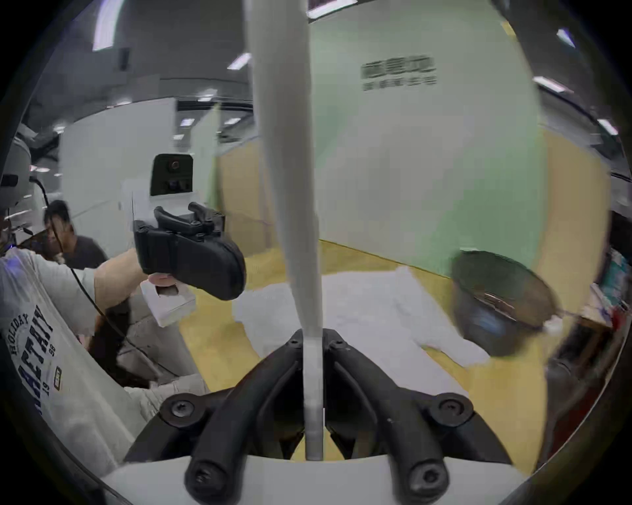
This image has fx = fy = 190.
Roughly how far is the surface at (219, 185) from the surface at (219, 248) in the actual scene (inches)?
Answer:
85.9 in.
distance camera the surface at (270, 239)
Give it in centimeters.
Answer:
138.2 cm.
